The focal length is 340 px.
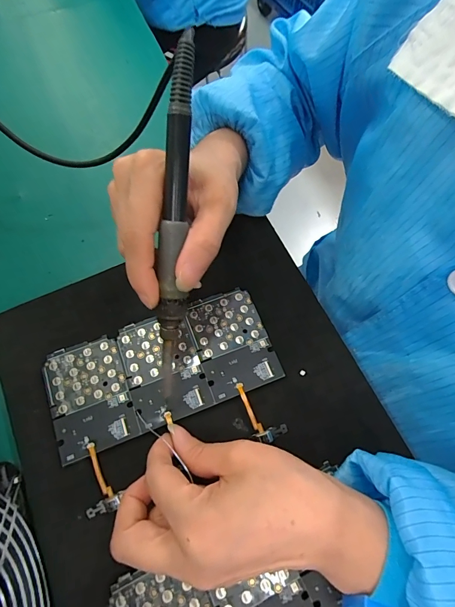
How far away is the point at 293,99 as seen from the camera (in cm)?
30.5

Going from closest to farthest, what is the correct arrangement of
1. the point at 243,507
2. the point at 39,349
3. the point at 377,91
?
the point at 243,507 < the point at 377,91 < the point at 39,349

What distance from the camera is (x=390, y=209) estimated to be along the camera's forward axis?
0.764ft

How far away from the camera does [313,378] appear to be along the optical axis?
261 millimetres

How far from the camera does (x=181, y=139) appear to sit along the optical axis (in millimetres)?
179

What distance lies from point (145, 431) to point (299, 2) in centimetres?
156.8

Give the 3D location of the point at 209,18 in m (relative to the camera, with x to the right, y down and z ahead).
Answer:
(-0.036, -0.561, 0.674)

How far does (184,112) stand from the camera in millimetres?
173

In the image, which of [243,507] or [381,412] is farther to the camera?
[381,412]

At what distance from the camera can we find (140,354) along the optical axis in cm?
26.0

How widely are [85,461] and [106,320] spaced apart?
10.2 centimetres

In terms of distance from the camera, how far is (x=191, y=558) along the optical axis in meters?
0.159

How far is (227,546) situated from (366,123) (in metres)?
0.281

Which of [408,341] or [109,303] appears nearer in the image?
[408,341]

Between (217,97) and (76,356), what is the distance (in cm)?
22.1

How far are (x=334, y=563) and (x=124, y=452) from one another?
0.474 feet

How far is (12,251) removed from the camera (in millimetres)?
311

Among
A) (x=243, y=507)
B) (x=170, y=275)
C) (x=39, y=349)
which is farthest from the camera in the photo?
(x=39, y=349)

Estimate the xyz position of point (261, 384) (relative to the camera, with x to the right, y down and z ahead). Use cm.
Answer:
(2.6, 6.0, 25.5)

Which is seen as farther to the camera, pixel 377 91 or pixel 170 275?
pixel 377 91

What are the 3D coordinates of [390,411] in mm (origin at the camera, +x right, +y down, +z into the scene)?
(133, 88, 278)

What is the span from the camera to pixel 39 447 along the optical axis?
0.238 metres

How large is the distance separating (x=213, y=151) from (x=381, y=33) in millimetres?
124
